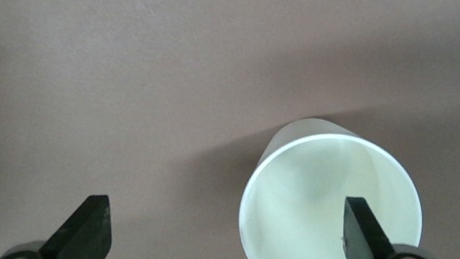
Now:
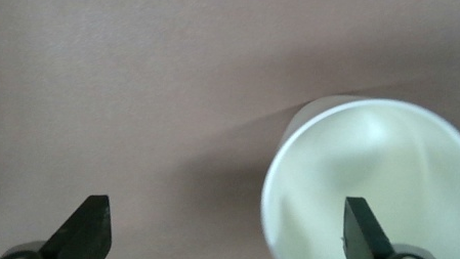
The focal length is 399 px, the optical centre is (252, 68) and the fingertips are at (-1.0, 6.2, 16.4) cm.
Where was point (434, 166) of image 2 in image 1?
[385, 177]
